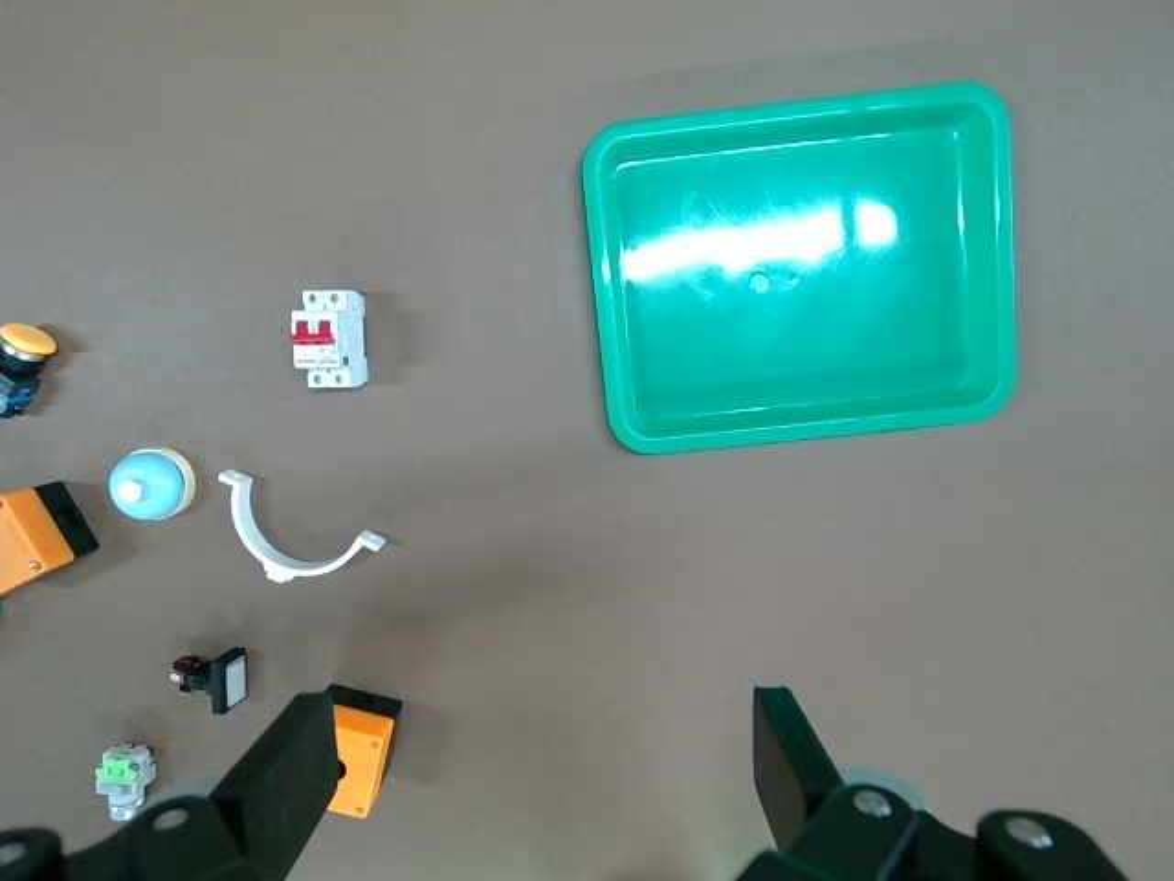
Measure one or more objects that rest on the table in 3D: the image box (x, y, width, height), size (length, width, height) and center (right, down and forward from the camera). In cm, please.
1. white circuit breaker: [292, 290, 77, 99], [7.7, 4.3, 6.4], [-20.5, -8.3, 58.4] cm
2. green plastic tray: [583, 83, 433, 370], [33.3, 26.5, 2.5], [17.4, -13.5, 58.2] cm
3. white curved plastic handle: [218, 470, 169, 114], [15.2, 7.5, 2.3], [-26.3, 8.8, 63.3] cm

